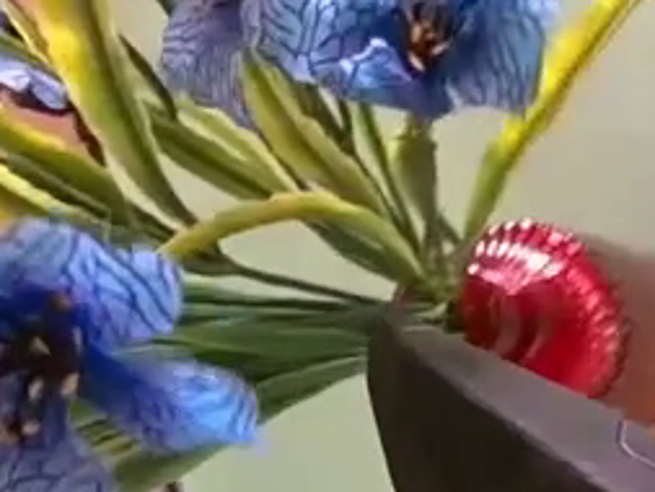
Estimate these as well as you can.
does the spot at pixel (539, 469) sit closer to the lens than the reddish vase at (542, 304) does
yes
